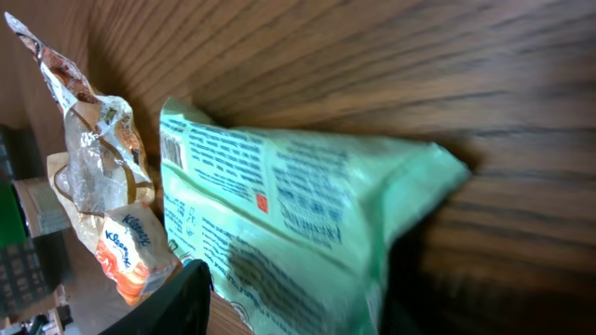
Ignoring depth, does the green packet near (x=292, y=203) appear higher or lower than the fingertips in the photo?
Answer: higher
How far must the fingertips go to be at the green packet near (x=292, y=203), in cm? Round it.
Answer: 3 cm
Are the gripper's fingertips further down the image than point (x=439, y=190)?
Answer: yes
